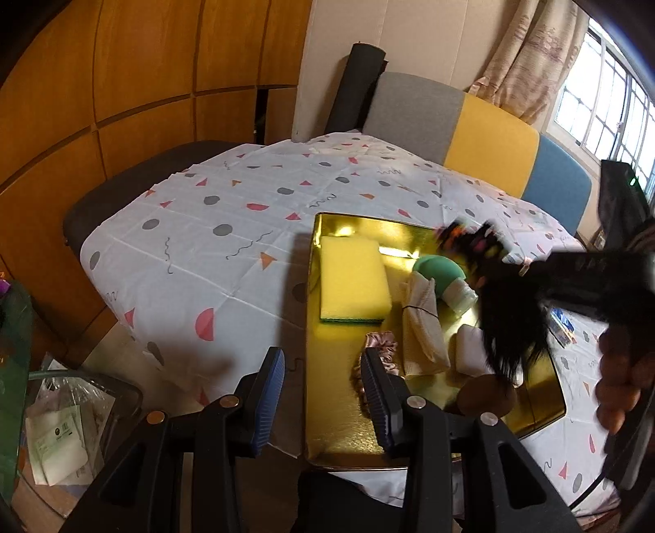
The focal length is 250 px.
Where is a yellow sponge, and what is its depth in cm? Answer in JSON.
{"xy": [353, 276], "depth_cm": 26.0}
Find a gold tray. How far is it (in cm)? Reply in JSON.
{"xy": [339, 437], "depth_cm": 17.9}
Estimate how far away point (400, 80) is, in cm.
78.2
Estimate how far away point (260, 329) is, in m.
0.238
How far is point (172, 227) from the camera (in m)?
0.332
